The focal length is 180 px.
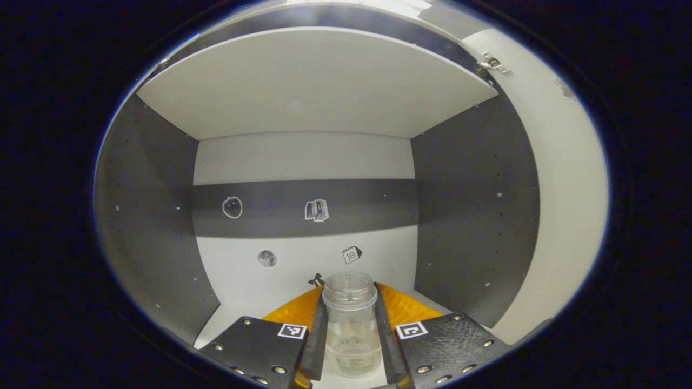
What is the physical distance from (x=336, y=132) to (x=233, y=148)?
226 millimetres

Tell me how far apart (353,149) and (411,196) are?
18.5 cm

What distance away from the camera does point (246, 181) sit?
0.981ft

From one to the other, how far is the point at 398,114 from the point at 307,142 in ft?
0.64

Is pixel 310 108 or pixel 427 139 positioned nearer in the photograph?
pixel 310 108

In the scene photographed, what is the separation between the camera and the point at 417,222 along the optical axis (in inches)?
15.51

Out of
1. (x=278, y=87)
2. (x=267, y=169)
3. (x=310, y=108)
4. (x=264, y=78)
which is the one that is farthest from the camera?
(x=267, y=169)

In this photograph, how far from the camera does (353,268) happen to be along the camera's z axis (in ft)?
1.14

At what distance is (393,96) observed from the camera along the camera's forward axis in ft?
0.76

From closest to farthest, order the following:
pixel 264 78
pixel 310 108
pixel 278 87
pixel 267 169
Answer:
pixel 264 78 → pixel 278 87 → pixel 310 108 → pixel 267 169

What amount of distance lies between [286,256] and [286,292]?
100 mm

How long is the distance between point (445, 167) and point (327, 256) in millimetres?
317

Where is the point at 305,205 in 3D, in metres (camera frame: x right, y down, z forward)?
(-0.077, 0.017, 0.328)

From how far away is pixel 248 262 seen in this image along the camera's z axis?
0.953 feet

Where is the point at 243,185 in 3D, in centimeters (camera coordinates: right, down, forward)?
(-20.0, -2.9, 29.6)

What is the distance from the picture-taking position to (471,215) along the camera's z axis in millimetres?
240

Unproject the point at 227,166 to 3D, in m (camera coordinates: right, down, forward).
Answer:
(-0.241, -0.073, 0.288)

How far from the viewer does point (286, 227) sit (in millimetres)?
316

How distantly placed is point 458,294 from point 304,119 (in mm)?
498

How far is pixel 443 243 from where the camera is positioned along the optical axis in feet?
1.01

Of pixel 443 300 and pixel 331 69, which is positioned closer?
pixel 331 69

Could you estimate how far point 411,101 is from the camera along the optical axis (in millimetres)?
240
